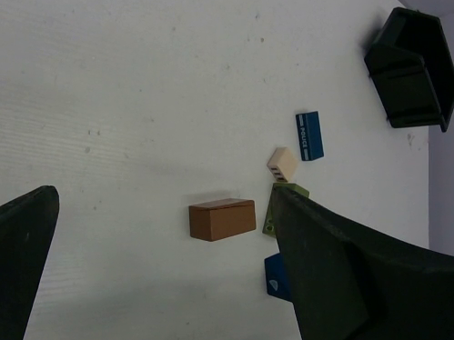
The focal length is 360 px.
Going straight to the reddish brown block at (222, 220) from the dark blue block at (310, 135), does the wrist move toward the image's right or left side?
left
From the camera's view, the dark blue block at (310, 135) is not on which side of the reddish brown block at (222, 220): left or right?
left
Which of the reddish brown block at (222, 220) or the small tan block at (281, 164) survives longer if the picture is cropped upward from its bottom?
the small tan block
